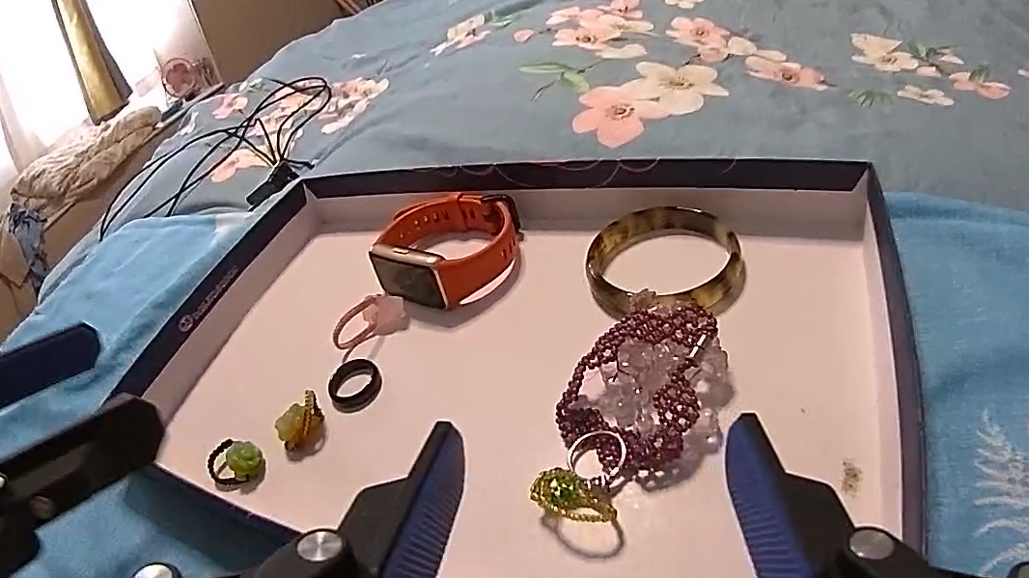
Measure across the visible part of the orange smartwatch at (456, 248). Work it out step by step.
True span ≈ 6.6 cm
Endpoints: (375, 274), (518, 230)
Span in pixels = sqrt((518 - 375)^2 + (274 - 230)^2) = 150 px
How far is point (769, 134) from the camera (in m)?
0.440
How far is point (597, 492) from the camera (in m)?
0.166
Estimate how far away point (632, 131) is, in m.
0.465
